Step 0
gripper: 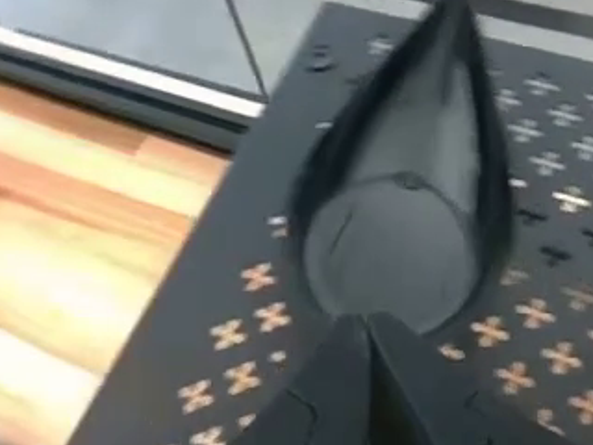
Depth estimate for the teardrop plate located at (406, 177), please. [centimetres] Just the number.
14.0
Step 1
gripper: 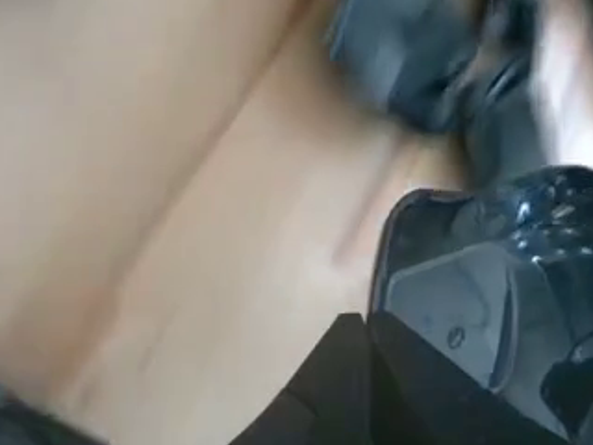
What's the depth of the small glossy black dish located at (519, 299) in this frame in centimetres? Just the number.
13.3
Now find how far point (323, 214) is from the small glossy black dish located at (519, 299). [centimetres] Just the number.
12.0
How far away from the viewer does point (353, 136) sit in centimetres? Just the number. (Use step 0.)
14.7
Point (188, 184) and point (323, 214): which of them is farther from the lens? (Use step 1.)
point (323, 214)
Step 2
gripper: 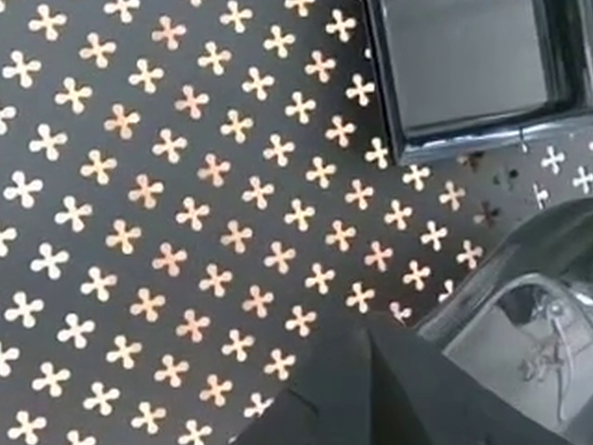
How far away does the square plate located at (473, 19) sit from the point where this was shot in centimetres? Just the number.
14.9
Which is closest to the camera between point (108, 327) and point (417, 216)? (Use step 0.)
point (417, 216)
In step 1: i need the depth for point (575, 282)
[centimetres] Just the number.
13.5
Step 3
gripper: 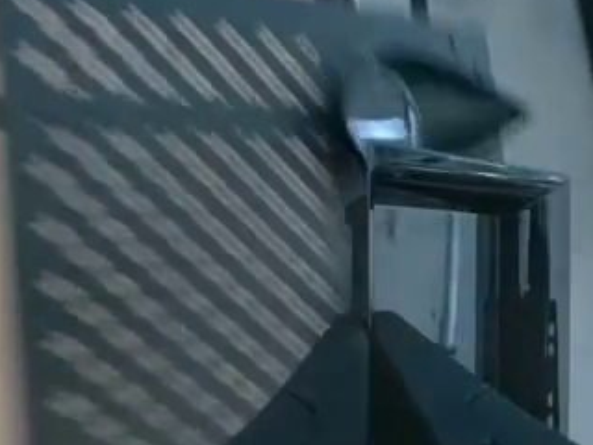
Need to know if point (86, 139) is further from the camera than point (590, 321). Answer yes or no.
No.
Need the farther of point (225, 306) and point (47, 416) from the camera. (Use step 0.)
point (47, 416)
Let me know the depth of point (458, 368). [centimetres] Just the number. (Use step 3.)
8.0
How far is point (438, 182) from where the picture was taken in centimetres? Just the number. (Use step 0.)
13.8
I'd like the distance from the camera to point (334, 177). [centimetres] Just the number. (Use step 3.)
22.6
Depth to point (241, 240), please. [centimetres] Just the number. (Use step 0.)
15.5
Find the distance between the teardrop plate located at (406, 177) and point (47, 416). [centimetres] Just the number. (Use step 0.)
22.5
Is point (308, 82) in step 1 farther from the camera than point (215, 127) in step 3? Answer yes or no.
Yes.
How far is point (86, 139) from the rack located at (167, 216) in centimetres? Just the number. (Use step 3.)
3.2
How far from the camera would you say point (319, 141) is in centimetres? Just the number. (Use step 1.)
24.3
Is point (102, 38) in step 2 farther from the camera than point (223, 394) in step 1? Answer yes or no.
No.
